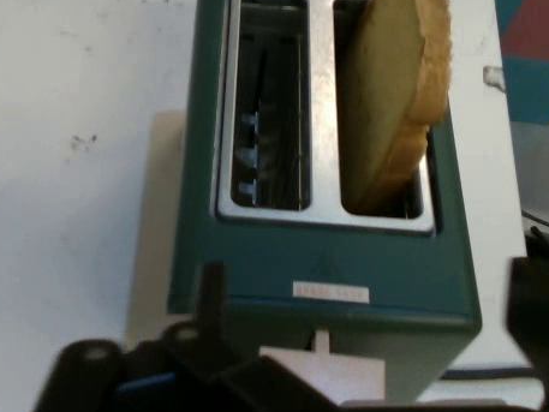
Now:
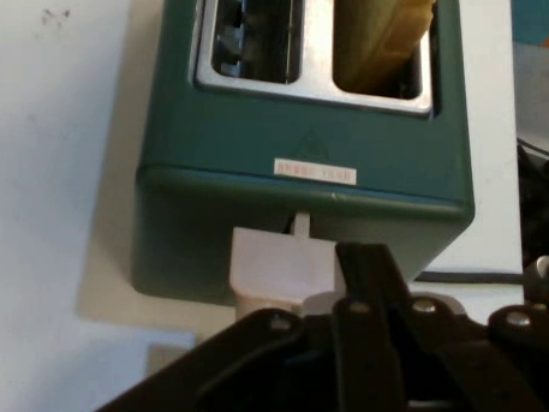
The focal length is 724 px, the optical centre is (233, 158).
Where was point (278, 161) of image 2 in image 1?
[296, 284]
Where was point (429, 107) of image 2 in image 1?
[431, 225]
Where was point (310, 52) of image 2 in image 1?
[319, 180]
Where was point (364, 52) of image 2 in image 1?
[369, 175]
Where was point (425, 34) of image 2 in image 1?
[423, 158]
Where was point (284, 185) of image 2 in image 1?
[303, 307]
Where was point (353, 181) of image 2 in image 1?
[366, 300]
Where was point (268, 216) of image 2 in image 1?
[290, 335]
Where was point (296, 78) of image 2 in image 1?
[308, 205]
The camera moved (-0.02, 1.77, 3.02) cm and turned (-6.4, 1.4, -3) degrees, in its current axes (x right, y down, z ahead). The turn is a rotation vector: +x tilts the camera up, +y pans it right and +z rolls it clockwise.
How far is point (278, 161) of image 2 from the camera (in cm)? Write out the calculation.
In image 1: (296, 284)
Lens distortion: small
Without the rotation = (296, 284) rotated by (6.4, -1.4, 3) degrees = (273, 204)
Shift in y = 204 - 161 = 43 px
Pixels from centre = 204 - 158 = 46 px
Depth = (focal length × move down - pixels from centre × move ahead) / shift = (724 × 1.77 - 46 × 3.02) / 43 = (1281.48 - 138.92) / 43 = 1142.56 / 43 = 26.6 cm
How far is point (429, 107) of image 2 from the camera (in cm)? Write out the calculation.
In image 1: (431, 225)
Lens distortion: small
Without the rotation = (431, 225) rotated by (6.4, -1.4, 3) degrees = (410, 153)
Shift in y = 153 - 107 = 46 px
Pixels from centre = 153 - 158 = -5 px
Depth = (focal length × move down - pixels from centre × move ahead) / shift = (724 × 1.77 - (-5) × 3.02) / 46 = (1281.48 - (-15.1)) / 46 = 1296.58 / 46 = 28.2 cm
